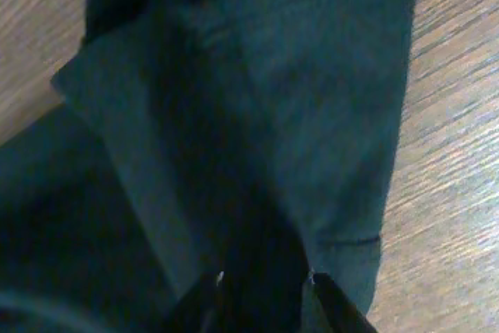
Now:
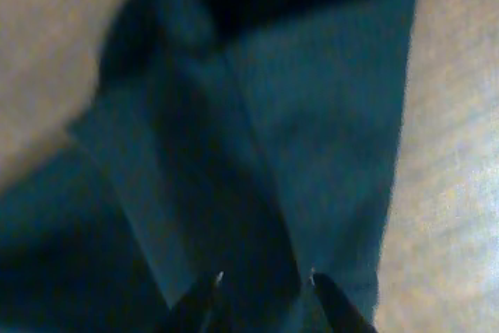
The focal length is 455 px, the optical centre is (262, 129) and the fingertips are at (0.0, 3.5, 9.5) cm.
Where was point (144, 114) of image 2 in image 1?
[135, 65]
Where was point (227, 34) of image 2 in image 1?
out of view
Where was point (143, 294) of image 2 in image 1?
[137, 255]
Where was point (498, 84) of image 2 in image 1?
out of view
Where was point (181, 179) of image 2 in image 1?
[175, 136]
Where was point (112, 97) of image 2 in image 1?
[99, 46]
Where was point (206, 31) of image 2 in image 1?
out of view
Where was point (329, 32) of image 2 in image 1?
out of view
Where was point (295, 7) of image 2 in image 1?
out of view
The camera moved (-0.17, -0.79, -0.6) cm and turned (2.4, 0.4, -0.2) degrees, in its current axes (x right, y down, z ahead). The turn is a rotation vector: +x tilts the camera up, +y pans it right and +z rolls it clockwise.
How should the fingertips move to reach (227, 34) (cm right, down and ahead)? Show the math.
In image 1: out of view, so can't triangulate
Depth ≈ 13.1 cm
Right of the camera = (x − centre x) × depth ÷ focal length = (227 − 262) × 13.1 ÷ 455 = -1.0 cm
Down from the camera = (y − centre y) × depth ÷ focal length = (34 − 129) × 13.1 ÷ 455 = -2.7 cm
Offset = (right, down, depth) − fingertips = (-1.0, -2.7, 13.1) − (0.0, 3.5, 9.5) = (-1.0, -6.2, 3.6) cm
If I closed now, would that point be between the fingertips? no
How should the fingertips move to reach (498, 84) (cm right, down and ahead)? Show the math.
In image 1: out of view, so can't triangulate
Depth ≈ 13.0 cm
Right of the camera = (x − centre x) × depth ÷ focal length = (498 − 262) × 13.0 ÷ 455 = 6.7 cm
Down from the camera = (y − centre y) × depth ÷ focal length = (84 − 129) × 13.0 ÷ 455 = -1.3 cm
Offset = (right, down, depth) − fingertips = (6.7, -1.3, 13.0) − (0.0, 3.5, 9.5) = (6.7, -4.8, 3.5) cm
If I closed now, would that point be between the fingertips? no
